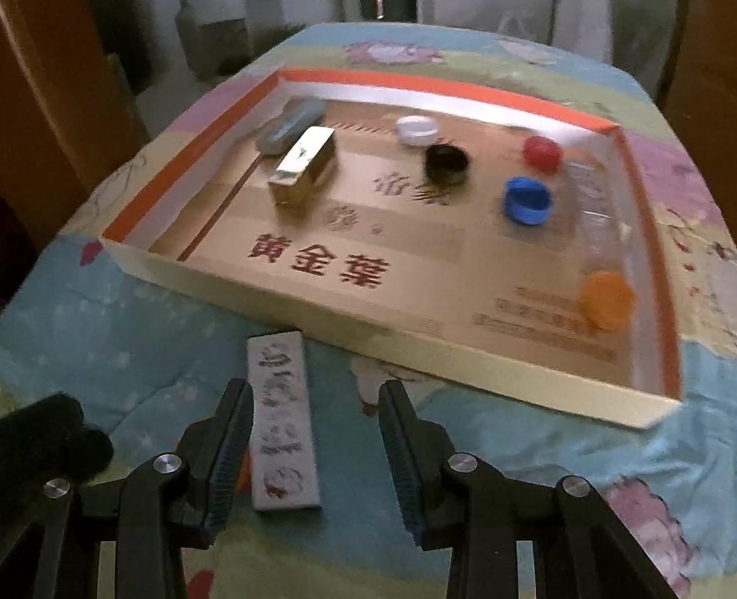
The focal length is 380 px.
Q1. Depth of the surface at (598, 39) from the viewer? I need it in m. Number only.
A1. 0.913

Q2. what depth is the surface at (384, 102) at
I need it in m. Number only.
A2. 0.296

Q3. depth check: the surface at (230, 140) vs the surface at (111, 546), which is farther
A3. surface at (230, 140)

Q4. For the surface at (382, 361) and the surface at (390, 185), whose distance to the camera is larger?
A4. surface at (390, 185)

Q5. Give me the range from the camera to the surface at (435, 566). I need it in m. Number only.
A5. 0.117

